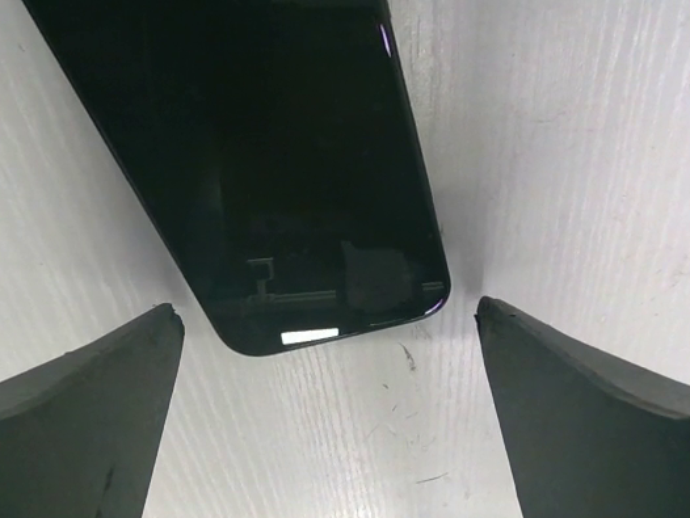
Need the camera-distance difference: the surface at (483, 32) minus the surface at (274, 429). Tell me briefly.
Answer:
Around -7.5 centimeters, I think.
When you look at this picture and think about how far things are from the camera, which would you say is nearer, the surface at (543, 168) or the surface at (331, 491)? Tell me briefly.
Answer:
Should be the surface at (543, 168).
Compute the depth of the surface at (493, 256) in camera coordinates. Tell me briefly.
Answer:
Somewhere near 15.1 centimeters.
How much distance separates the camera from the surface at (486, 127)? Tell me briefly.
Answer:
The surface at (486, 127) sits about 12.9 centimeters away.
